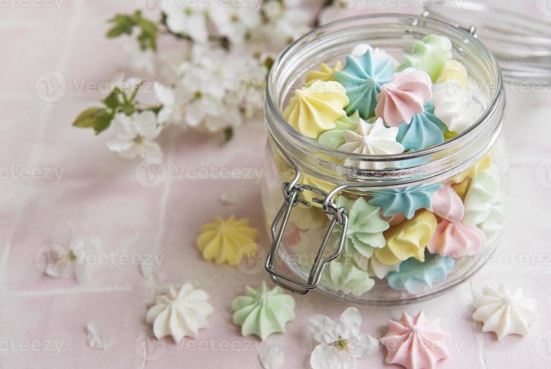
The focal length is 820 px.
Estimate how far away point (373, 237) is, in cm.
33.4
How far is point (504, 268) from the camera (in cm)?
38.2
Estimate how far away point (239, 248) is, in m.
0.398
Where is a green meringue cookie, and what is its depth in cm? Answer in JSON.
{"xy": [263, 310], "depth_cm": 36.7}
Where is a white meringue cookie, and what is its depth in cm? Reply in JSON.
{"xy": [179, 313], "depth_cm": 37.0}
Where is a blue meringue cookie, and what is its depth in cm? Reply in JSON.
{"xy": [404, 199], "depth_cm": 32.9}
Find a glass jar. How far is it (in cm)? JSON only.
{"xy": [385, 184], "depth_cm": 32.5}
